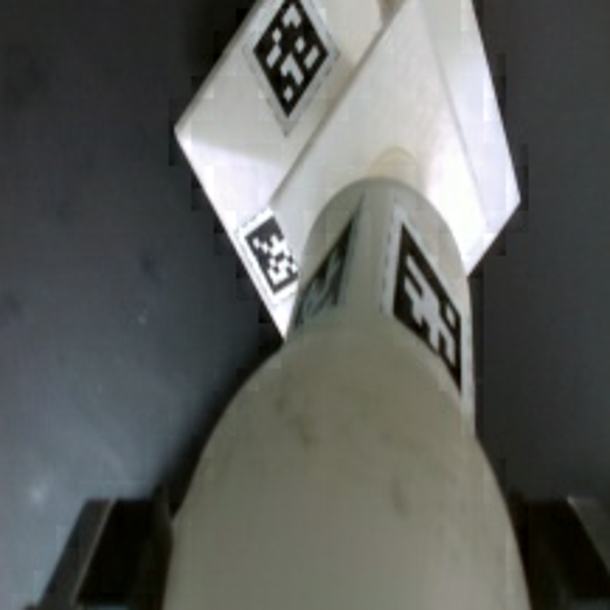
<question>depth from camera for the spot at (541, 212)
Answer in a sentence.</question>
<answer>From the lens, the spot at (541, 212) is about 241 mm away.</answer>
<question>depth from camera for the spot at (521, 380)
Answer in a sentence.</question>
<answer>From the lens, the spot at (521, 380) is about 270 mm away.</answer>
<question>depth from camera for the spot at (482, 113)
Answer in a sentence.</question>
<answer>From the lens, the spot at (482, 113) is about 181 mm away.</answer>
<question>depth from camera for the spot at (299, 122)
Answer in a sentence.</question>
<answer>From the lens, the spot at (299, 122) is about 171 mm away.</answer>
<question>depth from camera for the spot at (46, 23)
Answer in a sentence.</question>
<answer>From the lens, the spot at (46, 23) is about 165 mm away.</answer>
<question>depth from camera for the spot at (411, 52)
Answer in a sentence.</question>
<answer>From the lens, the spot at (411, 52) is about 135 mm away.</answer>
